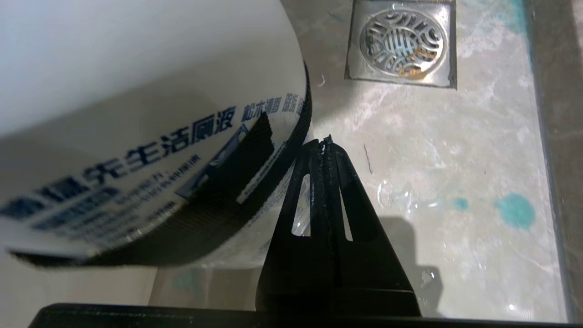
Estimate, in the real 3D scene, the distance from the steel floor drain at <401, 43> to the spot at <533, 129>.

14.7 cm

Can you tell me whether the steel floor drain at <401, 43> or the spot at <431, 183> is closer to the camera?

the spot at <431, 183>

What's the straight distance from the spot at <481, 127> over to the spot at <245, 275>?

25.0 cm

